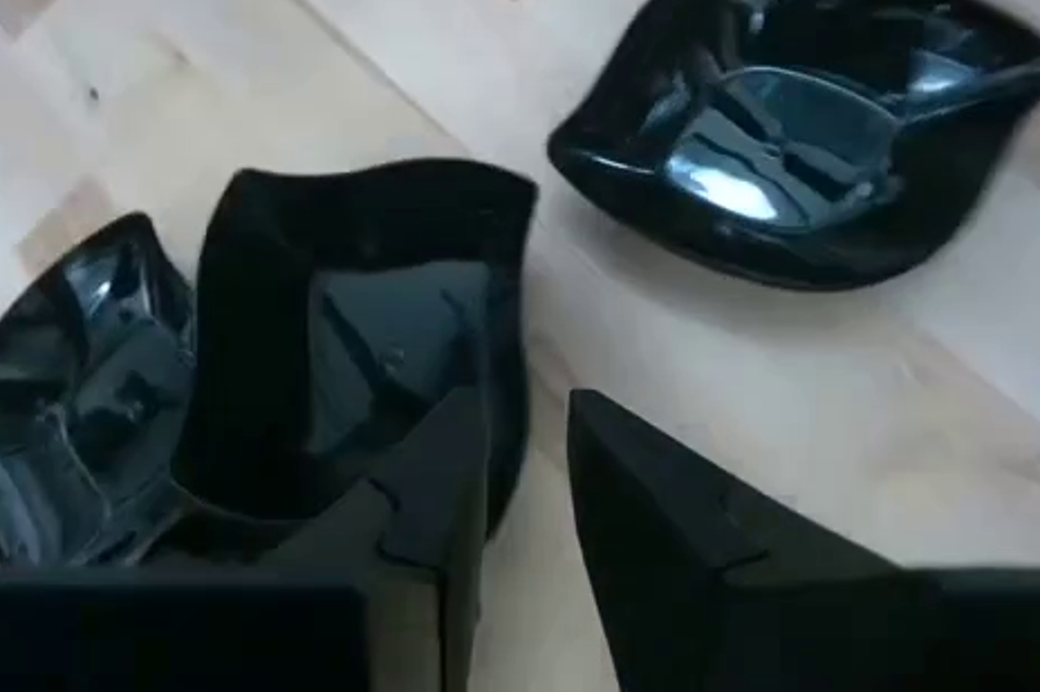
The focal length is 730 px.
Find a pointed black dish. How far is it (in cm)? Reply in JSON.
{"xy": [787, 133], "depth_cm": 16.7}
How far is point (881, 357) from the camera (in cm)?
17.2
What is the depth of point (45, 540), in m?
0.184
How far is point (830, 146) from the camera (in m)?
0.164
